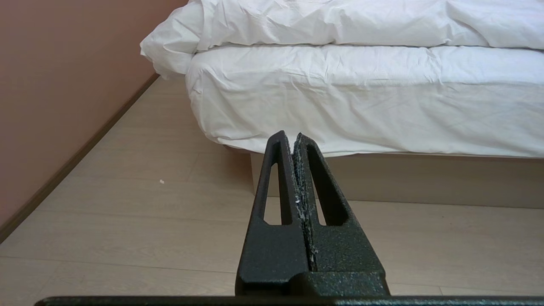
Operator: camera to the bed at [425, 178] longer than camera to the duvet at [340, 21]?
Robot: Yes.
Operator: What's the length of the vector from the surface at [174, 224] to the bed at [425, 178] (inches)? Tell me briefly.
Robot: From the surface at [174, 224] to the bed at [425, 178] it is 36.6 inches.
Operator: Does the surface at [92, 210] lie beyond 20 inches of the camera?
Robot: Yes.
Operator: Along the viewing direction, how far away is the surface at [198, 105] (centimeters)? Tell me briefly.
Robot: The distance from the camera to the surface at [198, 105] is 83.4 centimeters.
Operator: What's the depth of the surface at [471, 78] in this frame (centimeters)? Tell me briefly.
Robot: The range from the camera to the surface at [471, 78] is 69.5 centimeters.
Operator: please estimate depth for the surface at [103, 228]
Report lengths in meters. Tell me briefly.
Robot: The surface at [103, 228] appears at a camera distance of 1.015 meters.
